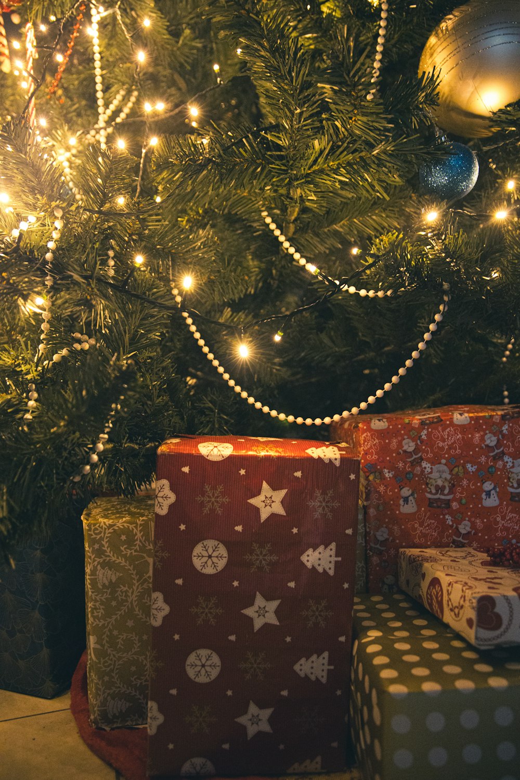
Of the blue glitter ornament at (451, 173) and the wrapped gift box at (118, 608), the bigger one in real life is the wrapped gift box.
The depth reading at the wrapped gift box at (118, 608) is 73.1 cm.
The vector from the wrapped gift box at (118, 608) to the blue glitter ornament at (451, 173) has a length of 59.6 cm.
